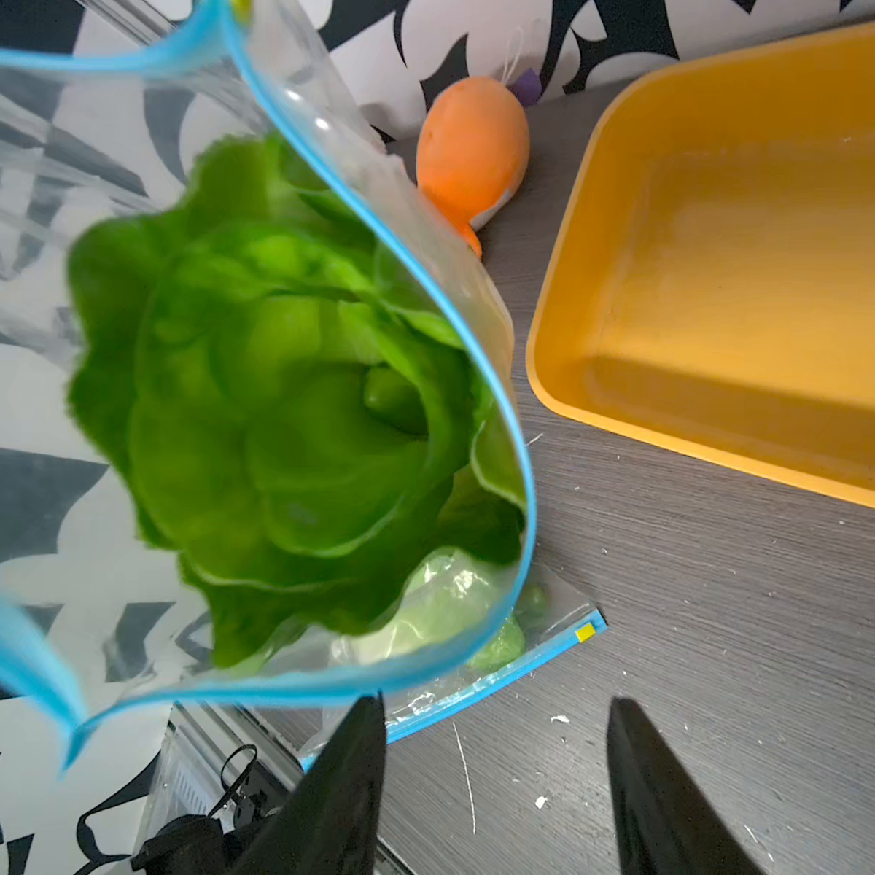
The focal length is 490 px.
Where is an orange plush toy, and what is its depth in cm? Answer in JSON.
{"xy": [473, 141], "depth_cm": 42.7}
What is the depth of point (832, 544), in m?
0.31
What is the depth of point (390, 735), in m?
0.45
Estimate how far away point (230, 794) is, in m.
0.57
